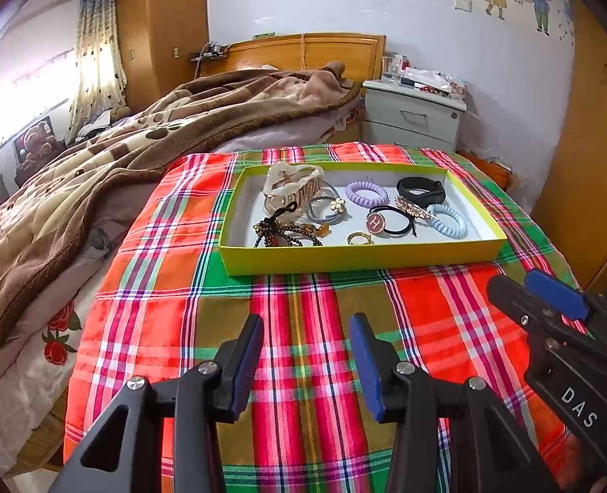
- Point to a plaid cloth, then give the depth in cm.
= x=309, y=362, 15.3 centimeters
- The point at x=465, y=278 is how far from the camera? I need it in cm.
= 20.1
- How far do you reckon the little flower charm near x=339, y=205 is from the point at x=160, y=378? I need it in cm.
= 22.4
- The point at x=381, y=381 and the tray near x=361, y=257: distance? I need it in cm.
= 13.4
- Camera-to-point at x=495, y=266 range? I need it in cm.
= 20.7
